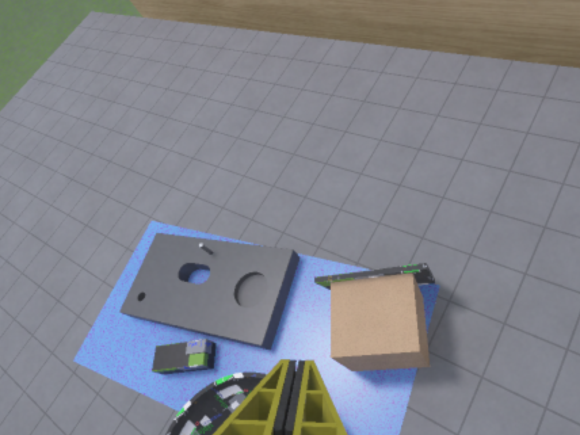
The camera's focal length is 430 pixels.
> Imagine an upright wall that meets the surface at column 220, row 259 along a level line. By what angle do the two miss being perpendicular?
0 degrees
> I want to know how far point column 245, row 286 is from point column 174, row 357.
10.6 cm
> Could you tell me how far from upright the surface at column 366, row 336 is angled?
90 degrees
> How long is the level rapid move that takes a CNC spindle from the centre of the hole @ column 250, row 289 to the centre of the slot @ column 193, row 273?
8.4 cm
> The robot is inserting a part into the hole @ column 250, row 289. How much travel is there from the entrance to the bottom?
0.8 cm
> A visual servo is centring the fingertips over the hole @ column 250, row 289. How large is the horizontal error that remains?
22.5 cm
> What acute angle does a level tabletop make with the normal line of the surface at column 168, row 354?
90 degrees
